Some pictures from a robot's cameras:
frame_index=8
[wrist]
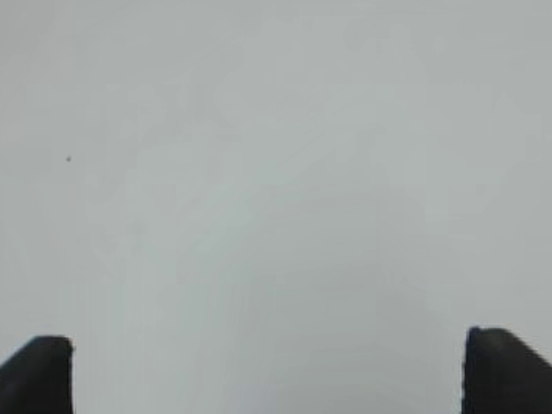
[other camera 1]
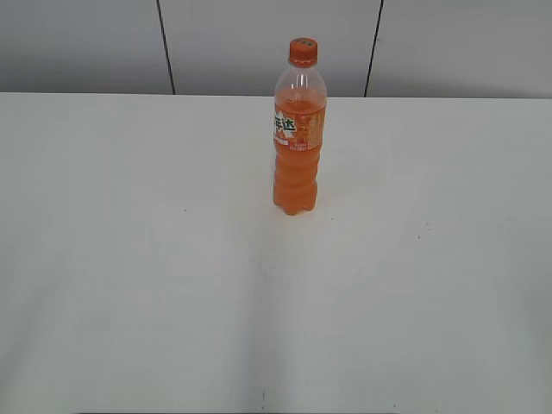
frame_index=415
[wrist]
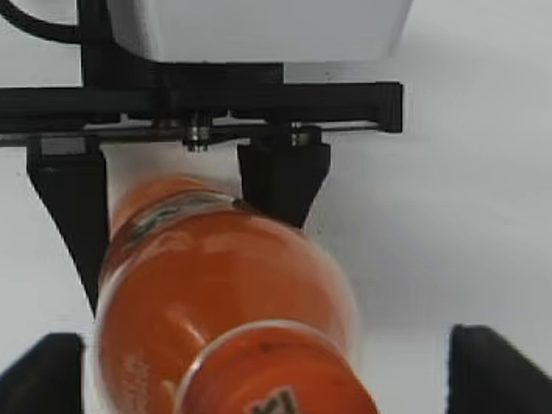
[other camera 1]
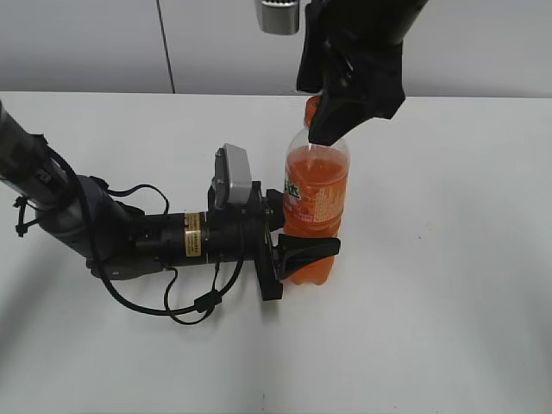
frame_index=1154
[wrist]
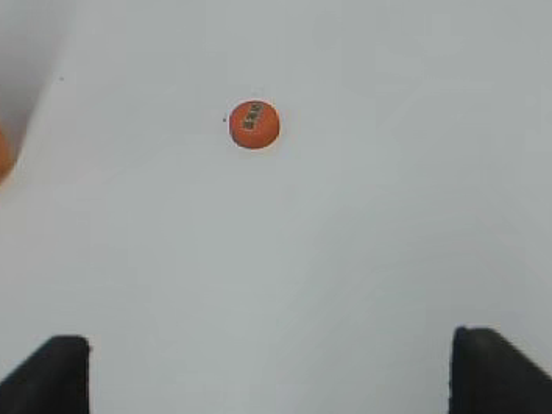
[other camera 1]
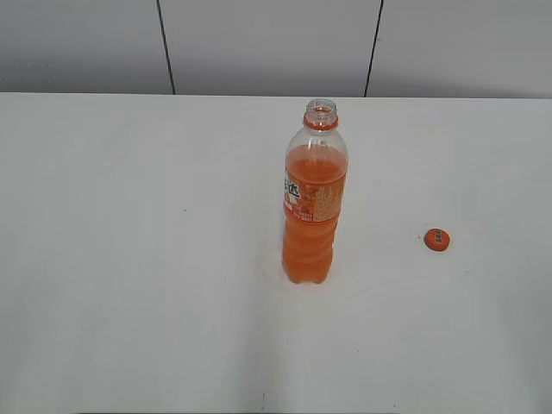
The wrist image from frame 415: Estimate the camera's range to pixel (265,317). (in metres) The camera's distance to pixel (265,317) comes out to 0.135 m.
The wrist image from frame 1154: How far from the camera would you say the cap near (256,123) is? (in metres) From where the picture was taken, the cap near (256,123) is about 0.447 m away.
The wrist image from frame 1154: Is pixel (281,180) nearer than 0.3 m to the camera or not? nope
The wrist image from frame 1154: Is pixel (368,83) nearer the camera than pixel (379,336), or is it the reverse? When pixel (368,83) and pixel (379,336) are compared by distance to the camera, the closer is pixel (379,336).
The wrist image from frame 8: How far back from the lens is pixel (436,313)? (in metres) The range from the camera to pixel (436,313) is 0.401 m.
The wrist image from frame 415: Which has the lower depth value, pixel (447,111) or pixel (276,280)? Between pixel (276,280) and pixel (447,111), the nearer to the camera turns out to be pixel (276,280).
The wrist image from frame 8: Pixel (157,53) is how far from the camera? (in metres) The distance between the lens and pixel (157,53) is 0.523 m.
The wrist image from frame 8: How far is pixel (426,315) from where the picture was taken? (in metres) Measured from the camera, pixel (426,315) is 0.401 m away.
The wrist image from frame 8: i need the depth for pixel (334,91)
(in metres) The distance from the camera to pixel (334,91) is 0.502 m.
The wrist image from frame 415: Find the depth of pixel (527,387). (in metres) The range from the camera to pixel (527,387) is 0.097 m.
